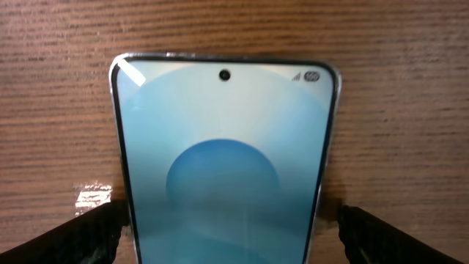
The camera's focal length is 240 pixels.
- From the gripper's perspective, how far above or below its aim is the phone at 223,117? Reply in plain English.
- Nudge it 1.7 inches up.
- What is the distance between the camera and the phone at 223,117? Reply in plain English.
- Its depth is about 3.0 inches.
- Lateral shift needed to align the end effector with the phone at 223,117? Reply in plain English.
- Around 0.1 inches to the left.
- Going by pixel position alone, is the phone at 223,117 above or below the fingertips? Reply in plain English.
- In the picture, the phone at 223,117 is above the fingertips.
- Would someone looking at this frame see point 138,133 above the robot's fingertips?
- Yes.
